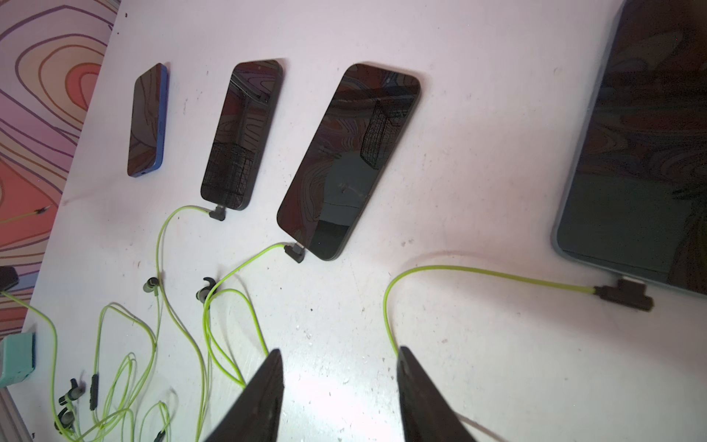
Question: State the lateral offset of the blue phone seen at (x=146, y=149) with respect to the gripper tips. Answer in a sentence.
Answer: I'd say 10.8 in to the left.

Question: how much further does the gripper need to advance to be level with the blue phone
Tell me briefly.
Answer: The blue phone: 11.1 in.

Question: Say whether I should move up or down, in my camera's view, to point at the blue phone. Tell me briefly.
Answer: Up in the wrist-cam view.

